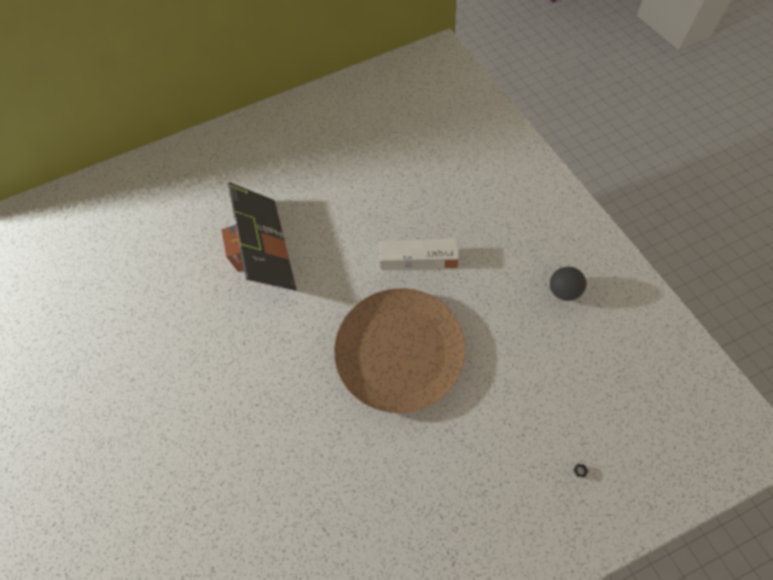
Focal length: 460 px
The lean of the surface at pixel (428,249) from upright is 90°.
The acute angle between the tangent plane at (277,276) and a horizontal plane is 54°.
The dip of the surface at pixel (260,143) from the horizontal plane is 0°.
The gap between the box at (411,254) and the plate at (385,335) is 3.6 cm.
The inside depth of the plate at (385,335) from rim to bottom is 1.4 cm.
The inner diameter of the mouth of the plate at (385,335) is 15.6 cm.
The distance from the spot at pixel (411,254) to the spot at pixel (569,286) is 19.6 cm.
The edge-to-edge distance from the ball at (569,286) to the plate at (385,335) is 12.1 cm.
